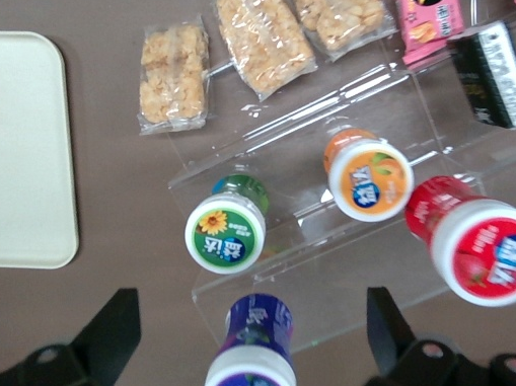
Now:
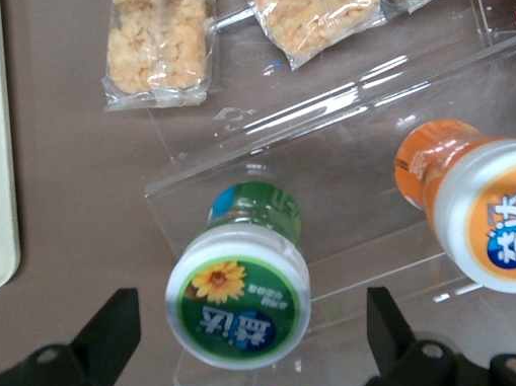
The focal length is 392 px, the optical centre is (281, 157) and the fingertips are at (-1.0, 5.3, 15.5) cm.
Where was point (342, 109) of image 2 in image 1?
[292, 125]
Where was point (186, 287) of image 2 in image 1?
[195, 226]
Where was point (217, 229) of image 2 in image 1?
[212, 196]
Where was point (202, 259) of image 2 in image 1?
[203, 211]
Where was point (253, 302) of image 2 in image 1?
[232, 233]
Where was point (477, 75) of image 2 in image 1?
[376, 98]
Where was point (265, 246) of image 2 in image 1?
[236, 202]
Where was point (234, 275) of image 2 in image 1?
[221, 218]
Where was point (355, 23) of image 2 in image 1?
[298, 70]
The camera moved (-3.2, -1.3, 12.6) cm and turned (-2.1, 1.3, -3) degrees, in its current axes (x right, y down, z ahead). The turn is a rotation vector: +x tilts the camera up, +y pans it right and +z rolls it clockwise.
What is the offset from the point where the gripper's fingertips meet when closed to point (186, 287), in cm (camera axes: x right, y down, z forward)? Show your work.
Match in image 1: (195, 226)
Lens distortion: small
Without the rotation = (195, 226) rotated by (2.1, -1.3, 3) degrees = (183, 207)
Parallax in y = 207 - 287 = -80 px
Pixels from centre = 207 - 157 = 50 px
Depth = (focal length * move down - pixels from centre * move ahead) / parallax = (392 * (-1.3) - 50 * 12.6) / (-80) = (-509.6 - 630) / (-80) = -1139.6 / (-80) = 14.2 cm
Right of the camera = (x - centre x) * depth / focal length = (186 - 281) * 14.2 / 392 = -3.4 cm
Down from the camera = (y - centre y) * depth / focal length = (287 - 157) * 14.2 / 392 = 4.7 cm
Offset = (right, down, depth) - fingertips = (-3.4, 4.7, 14.2) - (-1.0, 5.3, 15.5) = (-2.4, -0.6, -1.3) cm
If I closed now, would that point be between the fingertips? maybe
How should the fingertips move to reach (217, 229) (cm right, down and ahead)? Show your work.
Match in image 1: (212, 196)
Lens distortion: small
Without the rotation = (212, 196) rotated by (2.1, -1.3, 3) degrees = (201, 178)
Parallax in y = 178 - 229 = -51 px
Pixels from centre = 178 - 157 = 21 px
Depth = (focal length * move down - pixels from centre * move ahead) / parallax = (392 * (-1.3) - 21 * 12.6) / (-51) = (-509.6 - 264.6) / (-51) = -774.2 / (-51) = 15.2 cm
Right of the camera = (x - centre x) * depth / focal length = (217 - 281) * 15.2 / 392 = -2.5 cm
Down from the camera = (y - centre y) * depth / focal length = (229 - 157) * 15.2 / 392 = 2.8 cm
Offset = (right, down, depth) - fingertips = (-2.5, 2.8, 15.2) - (-1.0, 5.3, 15.5) = (-1.5, -2.5, -0.3) cm
If I closed now, would that point be between the fingertips? no
